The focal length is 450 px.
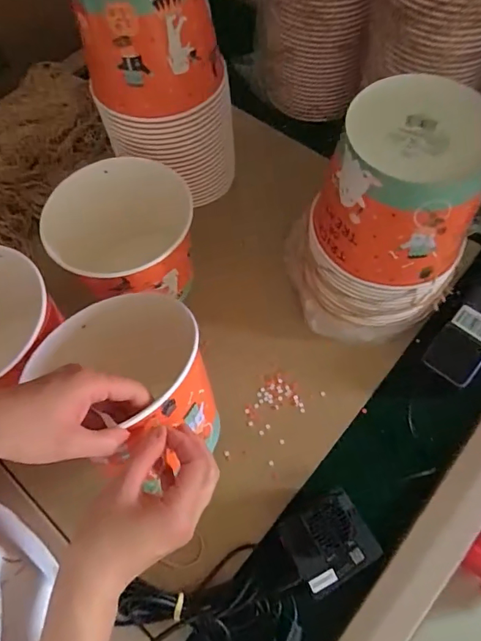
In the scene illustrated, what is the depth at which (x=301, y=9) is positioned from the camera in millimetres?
593

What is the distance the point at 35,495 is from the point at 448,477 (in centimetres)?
44.8

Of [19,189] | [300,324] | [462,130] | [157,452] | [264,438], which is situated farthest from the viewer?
[19,189]

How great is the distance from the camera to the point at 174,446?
34.4cm

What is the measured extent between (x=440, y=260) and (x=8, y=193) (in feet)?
1.894

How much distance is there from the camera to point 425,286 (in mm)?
461

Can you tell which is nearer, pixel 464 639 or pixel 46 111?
pixel 46 111

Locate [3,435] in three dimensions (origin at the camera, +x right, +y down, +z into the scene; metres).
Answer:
(-0.154, 0.075, 0.299)

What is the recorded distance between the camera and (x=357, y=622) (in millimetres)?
426

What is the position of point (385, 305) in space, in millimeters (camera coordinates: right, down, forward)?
(157, -16, 483)

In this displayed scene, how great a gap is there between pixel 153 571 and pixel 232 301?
319 mm

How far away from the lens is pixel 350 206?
0.399 metres

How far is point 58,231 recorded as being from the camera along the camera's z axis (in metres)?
0.525

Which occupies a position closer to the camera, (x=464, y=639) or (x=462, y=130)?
(x=462, y=130)

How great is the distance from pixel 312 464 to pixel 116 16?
19.44 inches

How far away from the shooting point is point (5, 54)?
828 mm

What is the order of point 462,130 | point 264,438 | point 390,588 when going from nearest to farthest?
point 462,130 < point 390,588 < point 264,438

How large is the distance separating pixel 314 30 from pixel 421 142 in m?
0.343

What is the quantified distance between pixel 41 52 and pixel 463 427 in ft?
3.080

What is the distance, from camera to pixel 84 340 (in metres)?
0.469

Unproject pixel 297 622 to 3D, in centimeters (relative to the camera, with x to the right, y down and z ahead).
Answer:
(5.3, 27.9, 42.2)

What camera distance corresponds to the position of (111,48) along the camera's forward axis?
45.5 centimetres

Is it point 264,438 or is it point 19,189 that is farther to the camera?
point 19,189
